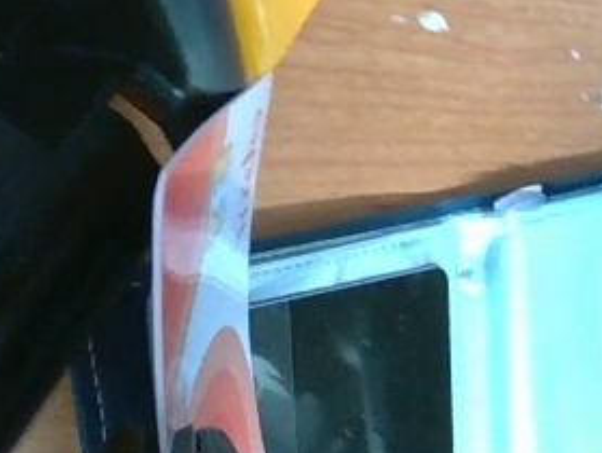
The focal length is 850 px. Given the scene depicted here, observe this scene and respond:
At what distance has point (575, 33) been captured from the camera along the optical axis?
18.6 cm

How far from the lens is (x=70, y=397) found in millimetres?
137

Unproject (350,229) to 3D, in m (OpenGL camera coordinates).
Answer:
(0.009, 0.000, -0.161)

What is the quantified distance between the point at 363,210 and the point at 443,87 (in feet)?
0.097

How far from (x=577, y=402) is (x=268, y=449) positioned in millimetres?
72

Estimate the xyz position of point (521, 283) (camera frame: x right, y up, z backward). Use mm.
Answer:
(43, -11, -179)

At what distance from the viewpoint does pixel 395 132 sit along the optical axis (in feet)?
0.542

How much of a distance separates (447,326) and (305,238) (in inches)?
1.37

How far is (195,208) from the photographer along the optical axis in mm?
99

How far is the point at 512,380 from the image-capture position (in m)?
0.180

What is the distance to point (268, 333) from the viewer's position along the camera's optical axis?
151mm

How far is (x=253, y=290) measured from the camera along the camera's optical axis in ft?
0.486

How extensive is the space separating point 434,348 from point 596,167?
5.8cm

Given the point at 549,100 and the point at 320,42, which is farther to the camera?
the point at 549,100

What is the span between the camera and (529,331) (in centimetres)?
18.1

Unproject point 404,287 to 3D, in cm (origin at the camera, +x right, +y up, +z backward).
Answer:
(1.9, -1.1, -16.5)

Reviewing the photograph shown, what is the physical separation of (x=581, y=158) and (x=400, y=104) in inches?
1.93

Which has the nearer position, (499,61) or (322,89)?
(322,89)

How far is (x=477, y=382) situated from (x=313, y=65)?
7.1 cm

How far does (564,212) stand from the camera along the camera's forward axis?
0.185 meters
